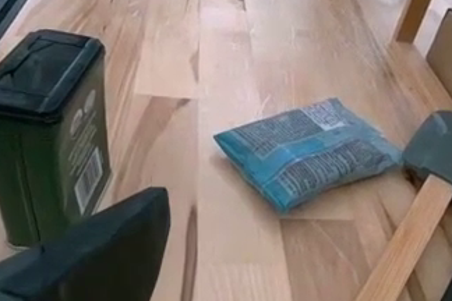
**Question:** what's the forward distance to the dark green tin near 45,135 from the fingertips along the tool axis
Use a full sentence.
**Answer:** Counting only the direction the gripper points, the dark green tin near 45,135 is ahead of the jaw tips by 58 mm.

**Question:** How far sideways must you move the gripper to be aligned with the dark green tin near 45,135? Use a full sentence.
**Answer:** The lateral move that lines the hand up with the dark green tin near 45,135 is 97 mm left.

